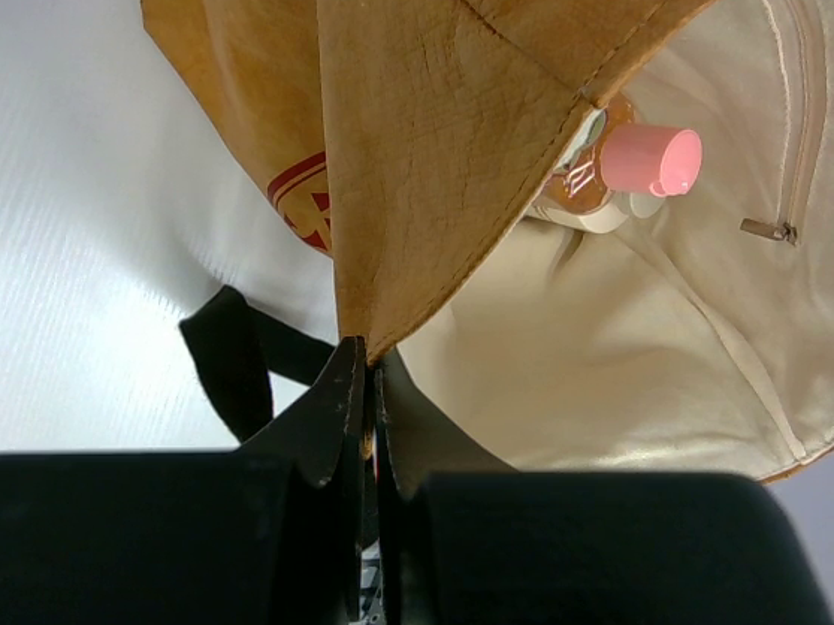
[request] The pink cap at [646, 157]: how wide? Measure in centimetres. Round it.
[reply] roughly 3 centimetres
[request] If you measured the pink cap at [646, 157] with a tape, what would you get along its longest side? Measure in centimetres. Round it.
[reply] roughly 4 centimetres
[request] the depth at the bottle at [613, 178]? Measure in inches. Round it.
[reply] roughly 11 inches
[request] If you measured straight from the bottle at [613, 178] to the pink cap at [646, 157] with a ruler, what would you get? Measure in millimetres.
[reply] roughly 20 millimetres
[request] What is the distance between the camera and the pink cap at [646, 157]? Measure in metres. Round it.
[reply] roughly 0.25 metres
